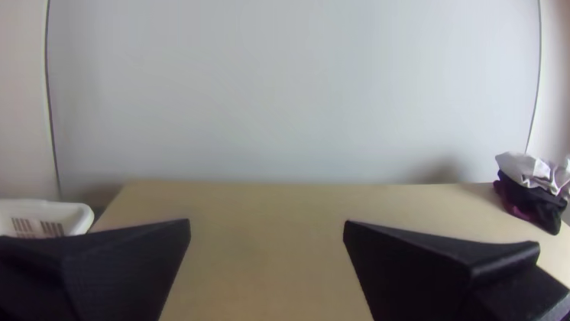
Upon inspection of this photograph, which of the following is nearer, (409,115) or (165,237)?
(165,237)

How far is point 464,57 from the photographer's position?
2.163 feet

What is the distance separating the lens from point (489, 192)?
62.5 cm

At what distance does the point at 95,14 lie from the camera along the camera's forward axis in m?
0.485

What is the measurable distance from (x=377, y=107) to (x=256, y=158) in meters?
0.361

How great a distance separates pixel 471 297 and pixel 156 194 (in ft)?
1.839

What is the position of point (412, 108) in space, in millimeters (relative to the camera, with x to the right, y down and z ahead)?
(378, -150, 701)

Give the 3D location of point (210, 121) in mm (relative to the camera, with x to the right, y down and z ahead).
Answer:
(-187, -97, 640)

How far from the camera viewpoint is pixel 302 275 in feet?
1.119

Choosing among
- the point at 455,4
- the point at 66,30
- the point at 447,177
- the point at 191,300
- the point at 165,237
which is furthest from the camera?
the point at 447,177

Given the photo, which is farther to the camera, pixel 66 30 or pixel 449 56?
pixel 449 56

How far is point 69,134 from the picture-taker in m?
0.585

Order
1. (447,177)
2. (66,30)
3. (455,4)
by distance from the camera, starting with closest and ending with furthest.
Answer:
(66,30), (455,4), (447,177)

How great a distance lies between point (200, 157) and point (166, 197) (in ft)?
0.634

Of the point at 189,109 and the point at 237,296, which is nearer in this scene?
the point at 237,296

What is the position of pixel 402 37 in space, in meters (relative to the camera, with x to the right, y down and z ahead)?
(0.329, -0.336, 0.621)

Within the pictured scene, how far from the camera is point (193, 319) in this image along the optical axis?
9.84 inches

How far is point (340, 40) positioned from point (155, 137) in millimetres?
539

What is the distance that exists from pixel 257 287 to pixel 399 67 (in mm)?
646

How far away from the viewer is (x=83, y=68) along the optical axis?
1.744ft

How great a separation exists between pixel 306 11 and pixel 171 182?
52.1 cm

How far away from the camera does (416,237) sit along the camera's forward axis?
7.1 centimetres

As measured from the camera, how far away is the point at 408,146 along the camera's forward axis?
2.439ft
